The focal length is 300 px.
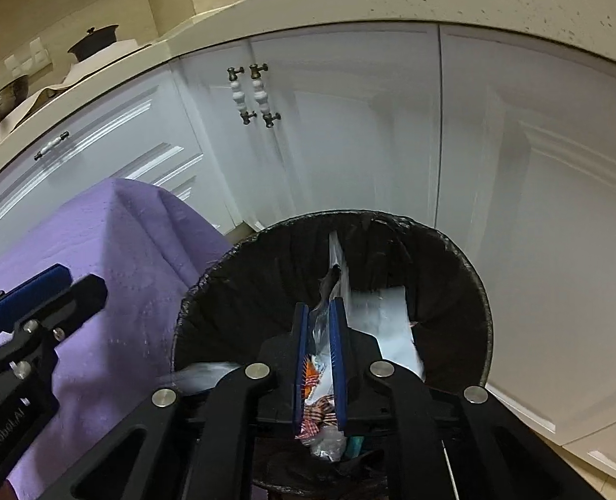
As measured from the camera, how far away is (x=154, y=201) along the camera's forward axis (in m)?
0.441

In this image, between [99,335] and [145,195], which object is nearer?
[99,335]

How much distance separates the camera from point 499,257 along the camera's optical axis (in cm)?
30.2

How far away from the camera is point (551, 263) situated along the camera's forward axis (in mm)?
241

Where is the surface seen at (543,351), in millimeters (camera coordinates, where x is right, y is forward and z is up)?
(317, 304, -143)

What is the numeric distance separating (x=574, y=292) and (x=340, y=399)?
31.2cm

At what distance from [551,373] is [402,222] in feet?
1.083

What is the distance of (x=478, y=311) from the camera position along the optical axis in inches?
8.19

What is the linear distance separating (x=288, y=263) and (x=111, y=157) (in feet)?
2.191

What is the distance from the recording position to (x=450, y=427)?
0.209 ft

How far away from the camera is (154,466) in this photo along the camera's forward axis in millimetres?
46

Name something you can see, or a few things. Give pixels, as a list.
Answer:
- clear wrapper [336, 266]

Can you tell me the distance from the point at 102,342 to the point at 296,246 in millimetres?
225

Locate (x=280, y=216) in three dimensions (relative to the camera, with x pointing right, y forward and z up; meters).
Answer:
(-0.071, 0.766, 0.085)

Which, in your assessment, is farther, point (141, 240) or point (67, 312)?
point (141, 240)

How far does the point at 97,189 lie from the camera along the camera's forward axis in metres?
0.367

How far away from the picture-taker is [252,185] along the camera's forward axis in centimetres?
78.6

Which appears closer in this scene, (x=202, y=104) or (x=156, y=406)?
(x=156, y=406)
